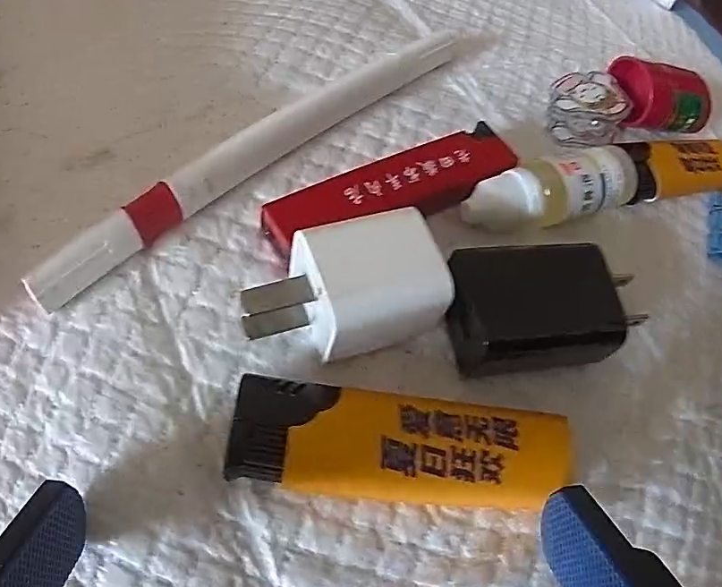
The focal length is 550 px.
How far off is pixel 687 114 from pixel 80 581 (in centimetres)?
24.6

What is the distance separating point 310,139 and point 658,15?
0.814 ft

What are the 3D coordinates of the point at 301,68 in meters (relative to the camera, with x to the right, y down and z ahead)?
(-0.019, -0.076, 0.175)

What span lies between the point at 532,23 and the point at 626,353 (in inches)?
6.17

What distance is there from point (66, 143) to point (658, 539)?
203 mm

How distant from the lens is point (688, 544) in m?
0.121

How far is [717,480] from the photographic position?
0.434ft

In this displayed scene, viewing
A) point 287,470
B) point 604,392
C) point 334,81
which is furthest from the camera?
point 334,81

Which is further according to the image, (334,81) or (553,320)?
(334,81)

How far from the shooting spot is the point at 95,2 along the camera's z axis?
182 mm

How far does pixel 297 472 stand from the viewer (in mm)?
106

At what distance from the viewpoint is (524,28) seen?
21.6cm

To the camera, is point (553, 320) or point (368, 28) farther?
point (368, 28)

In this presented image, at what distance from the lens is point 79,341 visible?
12.0 centimetres

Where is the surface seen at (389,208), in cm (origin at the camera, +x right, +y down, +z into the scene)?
(0.7, -2.1, 13.9)

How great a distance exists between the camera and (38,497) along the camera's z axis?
88 millimetres

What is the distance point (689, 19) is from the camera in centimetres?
27.4

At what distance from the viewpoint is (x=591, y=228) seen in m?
0.165

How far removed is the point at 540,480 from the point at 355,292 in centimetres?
5.7

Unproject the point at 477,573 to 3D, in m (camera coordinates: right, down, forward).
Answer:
(0.027, 0.062, 0.111)

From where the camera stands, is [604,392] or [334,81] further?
[334,81]

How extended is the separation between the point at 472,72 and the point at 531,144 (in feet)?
0.122

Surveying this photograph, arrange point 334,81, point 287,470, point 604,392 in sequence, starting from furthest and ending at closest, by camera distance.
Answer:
point 334,81 → point 604,392 → point 287,470
